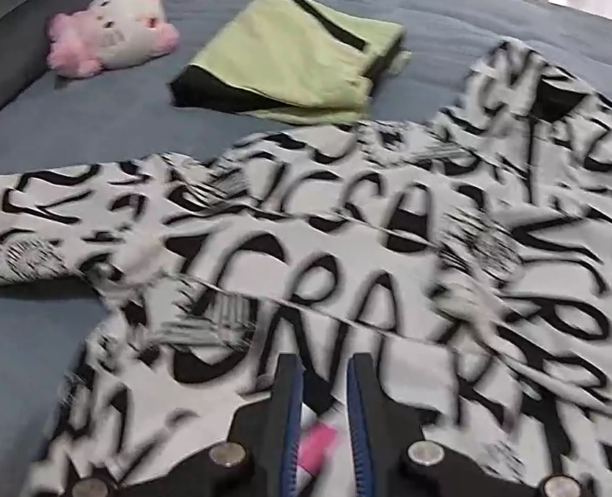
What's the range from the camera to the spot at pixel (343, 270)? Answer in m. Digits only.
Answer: 0.359
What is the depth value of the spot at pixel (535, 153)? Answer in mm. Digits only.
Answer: 450
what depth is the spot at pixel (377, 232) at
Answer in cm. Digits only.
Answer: 38.7
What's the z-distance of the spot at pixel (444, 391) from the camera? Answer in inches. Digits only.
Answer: 11.1
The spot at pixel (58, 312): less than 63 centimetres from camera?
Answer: Yes.
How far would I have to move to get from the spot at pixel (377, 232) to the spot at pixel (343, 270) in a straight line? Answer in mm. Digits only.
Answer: 54
